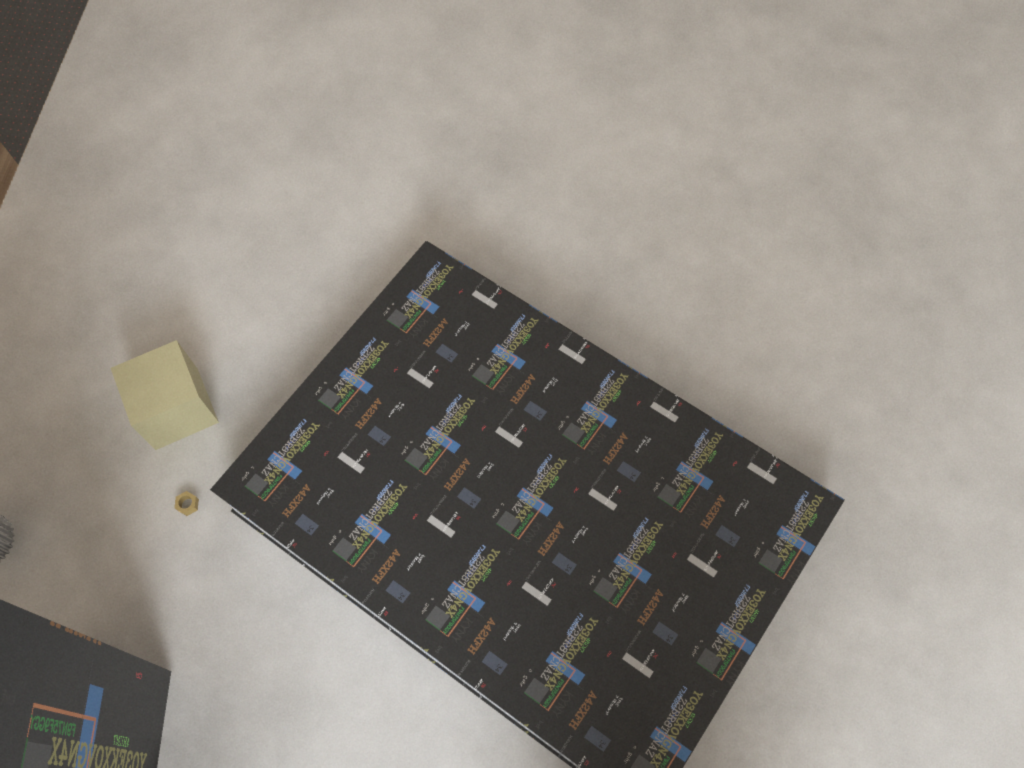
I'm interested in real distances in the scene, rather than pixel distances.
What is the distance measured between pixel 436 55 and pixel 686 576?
0.340 metres

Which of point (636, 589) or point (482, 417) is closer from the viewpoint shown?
point (636, 589)

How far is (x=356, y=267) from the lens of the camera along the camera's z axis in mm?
526

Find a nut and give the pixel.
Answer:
[184, 497]

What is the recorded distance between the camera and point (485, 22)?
1.946 feet

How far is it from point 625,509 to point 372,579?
11.3 centimetres

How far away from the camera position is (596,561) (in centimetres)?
42.6

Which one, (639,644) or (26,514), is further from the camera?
(26,514)

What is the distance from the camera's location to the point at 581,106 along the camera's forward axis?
0.567 meters

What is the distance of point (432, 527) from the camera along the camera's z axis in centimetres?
43.3

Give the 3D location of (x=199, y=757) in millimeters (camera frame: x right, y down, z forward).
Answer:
(-135, 161, 429)

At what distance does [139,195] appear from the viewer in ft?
1.796

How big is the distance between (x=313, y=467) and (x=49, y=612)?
141 mm

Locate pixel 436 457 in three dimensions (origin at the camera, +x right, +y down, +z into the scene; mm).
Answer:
(-34, 33, 446)

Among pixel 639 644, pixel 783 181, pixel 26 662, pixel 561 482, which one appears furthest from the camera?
pixel 783 181

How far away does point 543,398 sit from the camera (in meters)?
0.457

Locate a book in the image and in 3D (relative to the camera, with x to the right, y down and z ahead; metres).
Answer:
[532,516], at (0.009, 0.058, 0.435)

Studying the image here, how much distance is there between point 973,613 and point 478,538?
0.226 meters

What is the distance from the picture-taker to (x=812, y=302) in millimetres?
513
